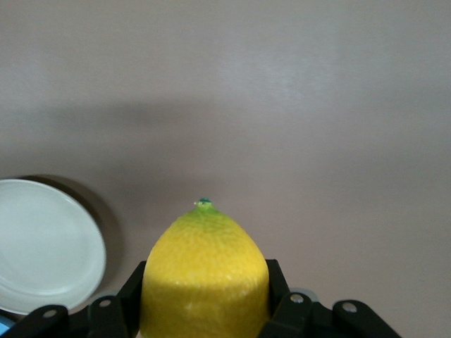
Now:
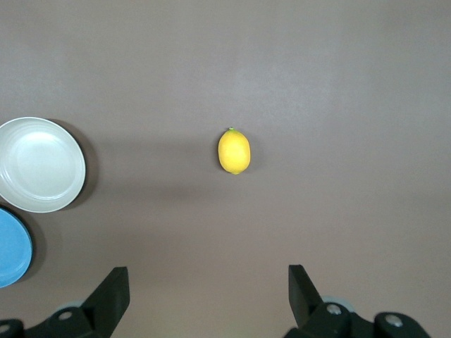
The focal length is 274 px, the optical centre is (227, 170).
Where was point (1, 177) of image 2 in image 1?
out of view
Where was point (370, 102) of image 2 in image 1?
out of view
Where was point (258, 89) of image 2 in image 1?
[374, 99]
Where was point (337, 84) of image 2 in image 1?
out of view
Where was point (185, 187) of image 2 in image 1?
hidden
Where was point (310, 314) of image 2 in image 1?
on the gripper
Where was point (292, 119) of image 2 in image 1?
[427, 140]
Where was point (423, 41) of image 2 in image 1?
out of view
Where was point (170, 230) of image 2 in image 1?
hidden
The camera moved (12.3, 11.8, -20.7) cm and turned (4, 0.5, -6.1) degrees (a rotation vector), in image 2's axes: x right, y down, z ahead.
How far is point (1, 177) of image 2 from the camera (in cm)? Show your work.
Match in image 1: out of view, so can't triangulate
Estimated depth ≈ 54.7 cm
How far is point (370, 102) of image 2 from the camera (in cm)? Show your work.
Match in image 1: out of view, so can't triangulate
Estimated depth ≈ 55.6 cm
